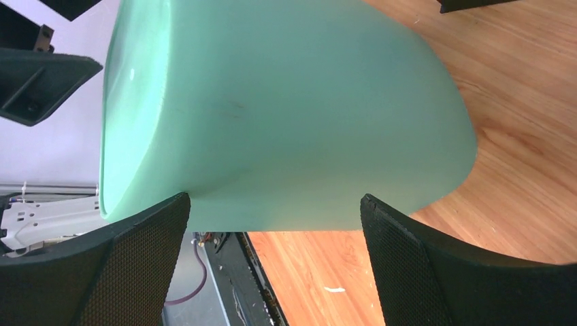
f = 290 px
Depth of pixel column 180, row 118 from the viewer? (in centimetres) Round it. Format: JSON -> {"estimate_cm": 12}
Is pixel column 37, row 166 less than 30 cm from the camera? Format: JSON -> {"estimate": false}
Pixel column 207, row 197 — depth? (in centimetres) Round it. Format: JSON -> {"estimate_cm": 16}
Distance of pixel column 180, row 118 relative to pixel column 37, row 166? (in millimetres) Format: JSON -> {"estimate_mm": 840}
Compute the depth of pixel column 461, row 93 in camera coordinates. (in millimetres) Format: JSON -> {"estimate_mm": 271}
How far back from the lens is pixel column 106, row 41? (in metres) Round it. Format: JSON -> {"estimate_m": 0.62}
